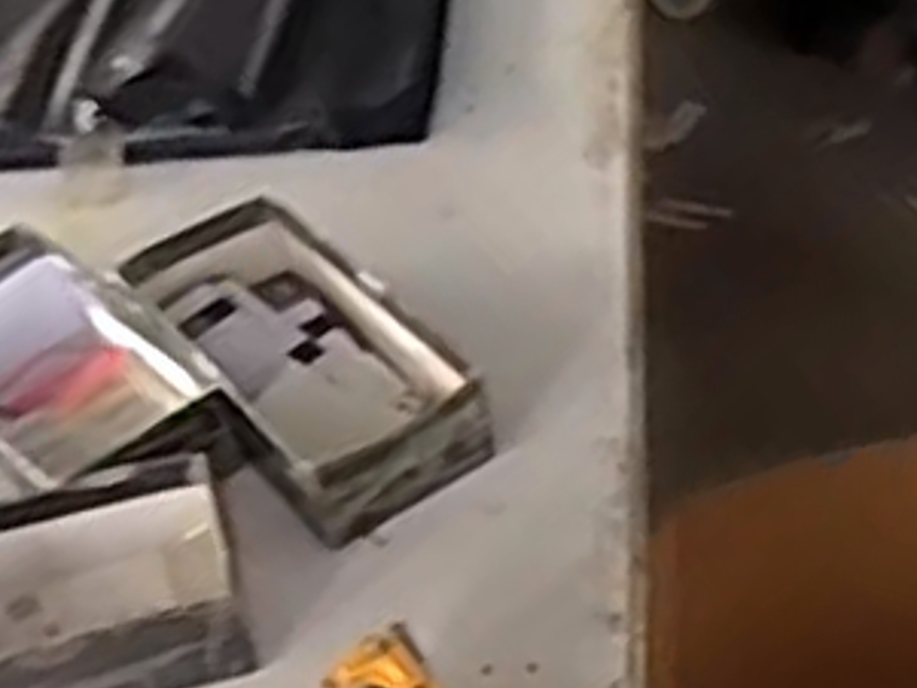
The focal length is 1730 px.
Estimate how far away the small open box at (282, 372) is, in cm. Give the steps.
Edges: (217, 211), (422, 501)
Real size ≈ 19.1 cm
Size in the image = √((422 − 217)² + (501 − 211)²) = 355 px
Depth = focal length × real size ÷ size in the image = 1730 × 19.1 ÷ 355 = 93.1 cm
